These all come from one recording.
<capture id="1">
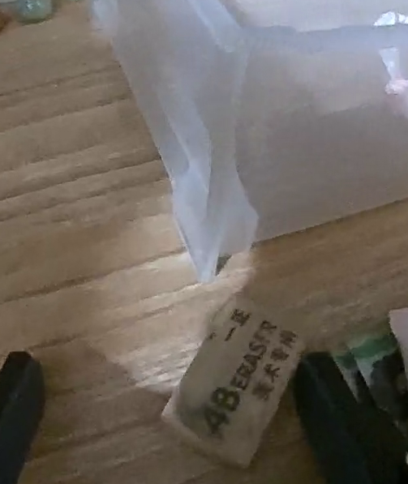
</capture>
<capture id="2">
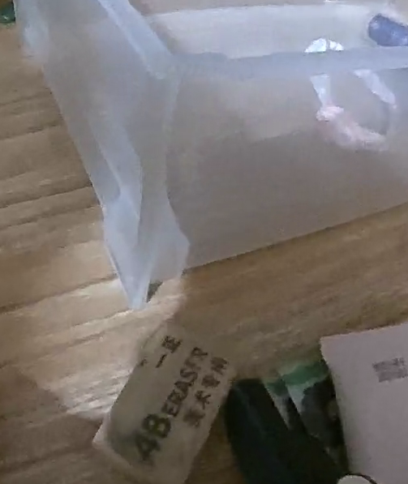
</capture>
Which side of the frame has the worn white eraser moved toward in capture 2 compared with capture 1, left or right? left
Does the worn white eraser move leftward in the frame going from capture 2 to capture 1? no
